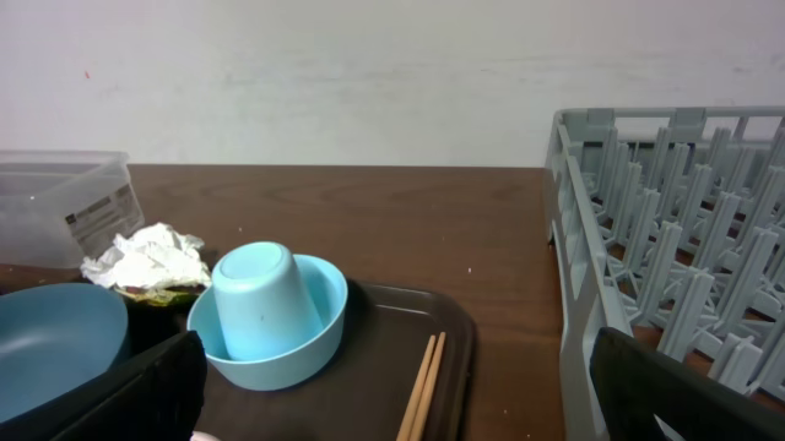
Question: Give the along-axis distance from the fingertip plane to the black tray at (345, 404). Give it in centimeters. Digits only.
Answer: 12.4

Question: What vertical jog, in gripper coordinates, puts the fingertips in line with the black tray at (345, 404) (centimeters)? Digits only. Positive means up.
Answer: -16.0

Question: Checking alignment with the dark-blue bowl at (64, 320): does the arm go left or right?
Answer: left

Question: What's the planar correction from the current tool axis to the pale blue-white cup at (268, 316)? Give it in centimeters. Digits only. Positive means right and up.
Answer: -8.1, -9.8

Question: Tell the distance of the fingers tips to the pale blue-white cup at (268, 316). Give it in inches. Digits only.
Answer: 7.5

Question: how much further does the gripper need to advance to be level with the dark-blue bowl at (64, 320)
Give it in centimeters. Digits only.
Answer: 20.3

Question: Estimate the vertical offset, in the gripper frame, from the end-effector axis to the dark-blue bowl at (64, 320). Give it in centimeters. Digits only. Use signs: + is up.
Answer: -15.3

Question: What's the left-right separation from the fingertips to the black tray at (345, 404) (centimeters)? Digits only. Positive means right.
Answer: -3.1

